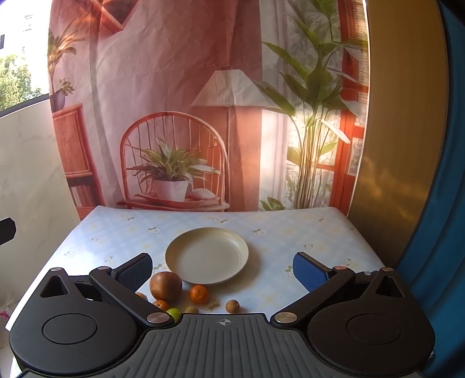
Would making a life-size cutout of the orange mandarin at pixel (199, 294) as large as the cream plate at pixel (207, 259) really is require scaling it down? No
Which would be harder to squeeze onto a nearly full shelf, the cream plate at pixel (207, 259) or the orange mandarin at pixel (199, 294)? The cream plate
